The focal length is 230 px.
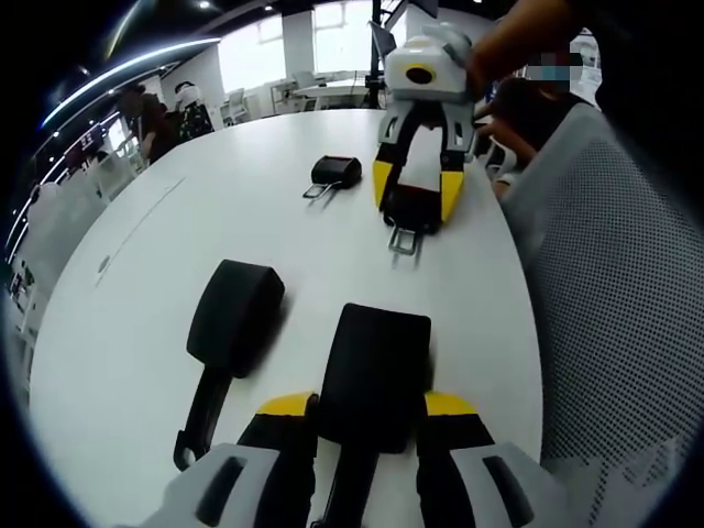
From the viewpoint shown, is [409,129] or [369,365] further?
[409,129]

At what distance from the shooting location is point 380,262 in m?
0.185

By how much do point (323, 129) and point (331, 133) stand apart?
0.048 m

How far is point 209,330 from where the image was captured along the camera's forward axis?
4.74 inches

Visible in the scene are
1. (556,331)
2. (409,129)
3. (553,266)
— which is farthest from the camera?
(409,129)

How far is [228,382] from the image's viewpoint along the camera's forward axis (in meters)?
0.125

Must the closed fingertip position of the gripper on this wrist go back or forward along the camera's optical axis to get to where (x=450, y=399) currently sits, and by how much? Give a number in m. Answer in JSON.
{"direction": "back", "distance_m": 0.024}

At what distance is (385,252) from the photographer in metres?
0.192

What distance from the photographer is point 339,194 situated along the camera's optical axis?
24.7 cm

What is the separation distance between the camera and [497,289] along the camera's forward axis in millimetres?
167

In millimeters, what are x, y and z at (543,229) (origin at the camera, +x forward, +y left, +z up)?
(185, -187, 53)

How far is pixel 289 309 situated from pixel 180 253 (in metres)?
0.166

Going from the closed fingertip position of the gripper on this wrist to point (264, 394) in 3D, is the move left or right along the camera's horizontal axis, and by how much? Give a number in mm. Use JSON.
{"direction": "left", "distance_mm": 65}

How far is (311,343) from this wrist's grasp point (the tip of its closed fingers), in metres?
0.050

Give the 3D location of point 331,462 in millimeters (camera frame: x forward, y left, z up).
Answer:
(99, 18, -100)

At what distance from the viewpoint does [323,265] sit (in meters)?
0.184

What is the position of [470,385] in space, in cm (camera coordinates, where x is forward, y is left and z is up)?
(12.5, -6.7, -6.6)

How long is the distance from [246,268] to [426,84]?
22.2cm

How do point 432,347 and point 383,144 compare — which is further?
point 383,144

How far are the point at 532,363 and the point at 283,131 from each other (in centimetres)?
60.0

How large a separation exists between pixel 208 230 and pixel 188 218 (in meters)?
0.067

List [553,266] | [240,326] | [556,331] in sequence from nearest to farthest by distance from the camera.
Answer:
[240,326], [556,331], [553,266]

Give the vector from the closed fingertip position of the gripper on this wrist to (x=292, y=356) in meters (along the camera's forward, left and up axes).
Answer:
(0.024, 0.049, 0.010)

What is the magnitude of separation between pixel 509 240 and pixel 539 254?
0.119 ft

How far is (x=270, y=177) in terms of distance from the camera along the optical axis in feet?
0.936

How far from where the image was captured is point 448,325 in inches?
5.94

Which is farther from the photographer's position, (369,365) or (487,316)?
(487,316)
